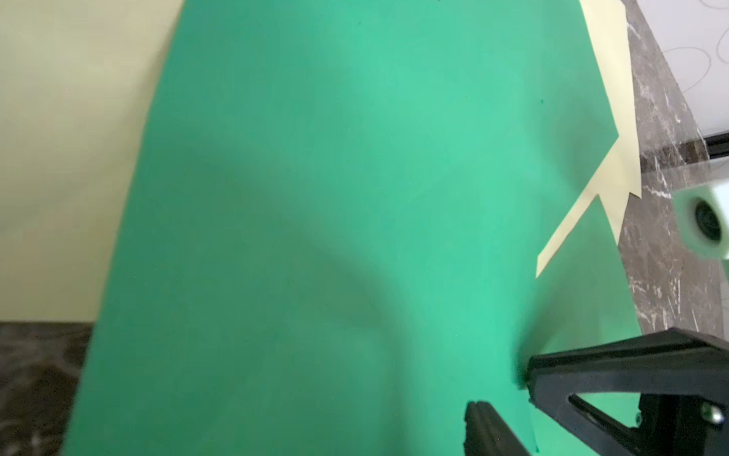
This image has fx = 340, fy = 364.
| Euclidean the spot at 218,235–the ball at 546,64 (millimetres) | not in the image |
